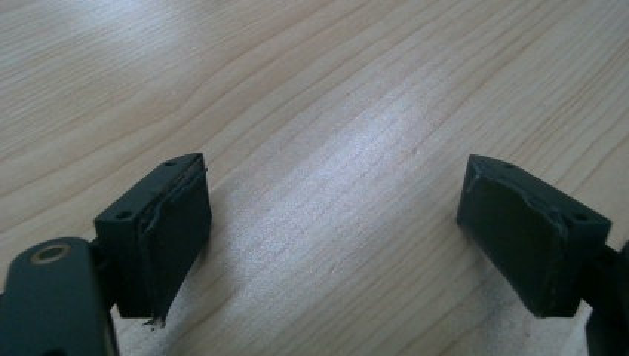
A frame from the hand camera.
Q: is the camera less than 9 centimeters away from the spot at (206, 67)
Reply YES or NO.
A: NO.
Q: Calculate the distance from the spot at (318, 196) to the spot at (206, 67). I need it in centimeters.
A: About 7.1 centimeters.
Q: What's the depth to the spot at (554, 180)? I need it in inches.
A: About 4.4 inches.
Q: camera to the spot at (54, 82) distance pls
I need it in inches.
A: About 4.9 inches.
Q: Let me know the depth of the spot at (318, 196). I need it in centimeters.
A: About 10.8 centimeters.
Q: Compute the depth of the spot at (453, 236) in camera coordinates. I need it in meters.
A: About 0.103 meters.
